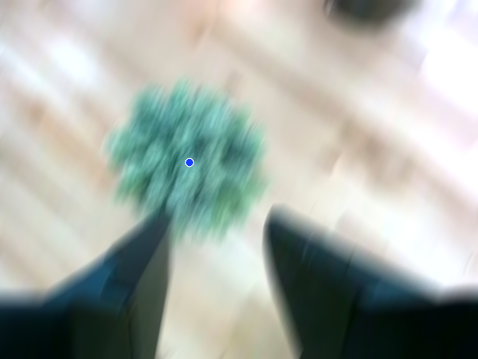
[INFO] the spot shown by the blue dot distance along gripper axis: 6 inches
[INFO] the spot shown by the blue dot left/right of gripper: Left
